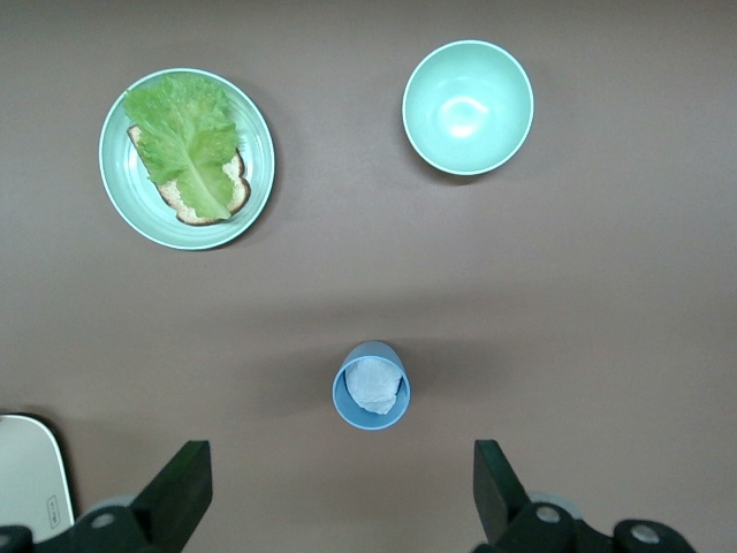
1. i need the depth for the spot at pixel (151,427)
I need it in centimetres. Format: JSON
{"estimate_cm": 57.2}
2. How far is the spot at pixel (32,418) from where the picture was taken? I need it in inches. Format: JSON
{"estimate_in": 22.0}
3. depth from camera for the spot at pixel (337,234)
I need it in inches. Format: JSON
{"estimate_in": 21.0}
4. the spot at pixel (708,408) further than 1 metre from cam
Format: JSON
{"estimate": false}
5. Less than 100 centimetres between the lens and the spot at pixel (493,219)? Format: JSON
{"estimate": true}
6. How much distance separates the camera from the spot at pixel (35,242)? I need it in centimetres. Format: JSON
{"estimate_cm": 54.0}
